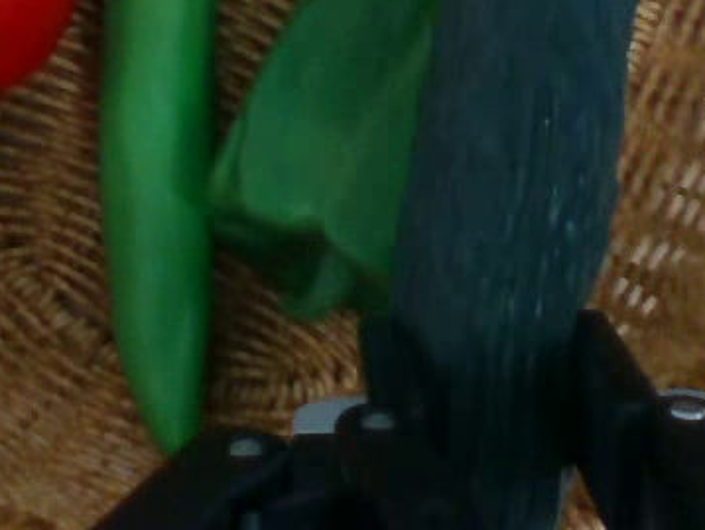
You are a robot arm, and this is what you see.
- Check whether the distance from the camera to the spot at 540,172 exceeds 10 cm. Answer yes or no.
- Yes
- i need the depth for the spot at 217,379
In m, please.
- ~0.299 m
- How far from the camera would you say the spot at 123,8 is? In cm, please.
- ~28.2 cm
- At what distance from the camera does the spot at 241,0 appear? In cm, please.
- ~30.9 cm
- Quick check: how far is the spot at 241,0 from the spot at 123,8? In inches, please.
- ~1.5 in
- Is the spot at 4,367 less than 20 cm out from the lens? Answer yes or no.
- No
